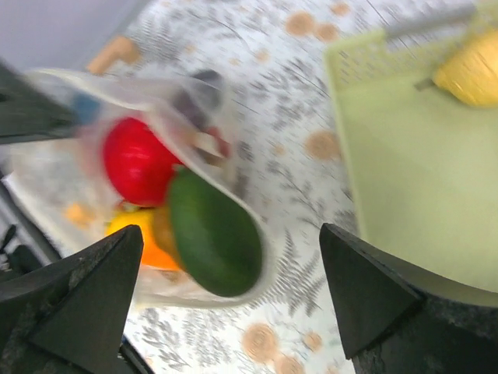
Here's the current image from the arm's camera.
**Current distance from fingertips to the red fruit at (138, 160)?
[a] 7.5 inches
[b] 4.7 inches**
b

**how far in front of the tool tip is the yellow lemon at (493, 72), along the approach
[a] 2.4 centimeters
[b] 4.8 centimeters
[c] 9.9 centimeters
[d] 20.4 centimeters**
d

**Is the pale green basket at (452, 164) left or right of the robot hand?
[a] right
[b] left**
a

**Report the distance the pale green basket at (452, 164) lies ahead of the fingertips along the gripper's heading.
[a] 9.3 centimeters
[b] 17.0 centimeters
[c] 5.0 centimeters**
b

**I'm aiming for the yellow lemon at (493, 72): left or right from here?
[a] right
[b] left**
a

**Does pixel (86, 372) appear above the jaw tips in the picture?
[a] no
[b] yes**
a

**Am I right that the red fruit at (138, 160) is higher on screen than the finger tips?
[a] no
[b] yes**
b

